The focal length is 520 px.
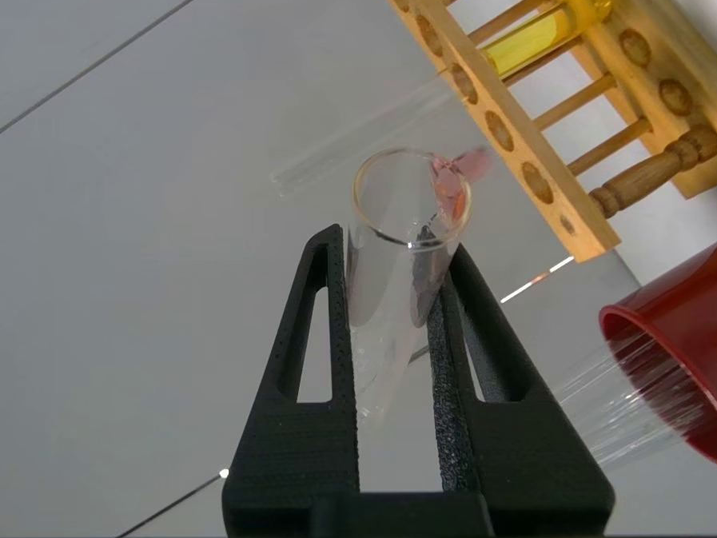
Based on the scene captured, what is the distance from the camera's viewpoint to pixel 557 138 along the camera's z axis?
1.304 ft

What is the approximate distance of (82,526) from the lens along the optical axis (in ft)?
1.475

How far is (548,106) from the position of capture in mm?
379

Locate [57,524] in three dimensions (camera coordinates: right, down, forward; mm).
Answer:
(-270, 229, 453)

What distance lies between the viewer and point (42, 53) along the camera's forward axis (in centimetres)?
49.3

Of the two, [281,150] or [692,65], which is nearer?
[692,65]

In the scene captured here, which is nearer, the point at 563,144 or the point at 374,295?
the point at 374,295

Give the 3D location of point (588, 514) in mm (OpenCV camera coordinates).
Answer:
(29, 31, 67)

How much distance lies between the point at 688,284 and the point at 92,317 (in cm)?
45.4

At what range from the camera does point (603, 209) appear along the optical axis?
223 millimetres

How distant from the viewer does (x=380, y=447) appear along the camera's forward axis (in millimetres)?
425

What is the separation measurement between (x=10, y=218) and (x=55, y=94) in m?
0.129

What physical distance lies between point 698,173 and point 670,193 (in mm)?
63

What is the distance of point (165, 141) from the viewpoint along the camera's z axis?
0.469m

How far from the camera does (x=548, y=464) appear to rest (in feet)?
0.236

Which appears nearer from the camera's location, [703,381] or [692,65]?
[703,381]

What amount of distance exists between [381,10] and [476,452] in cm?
46.6

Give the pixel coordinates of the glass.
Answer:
(392, 297)
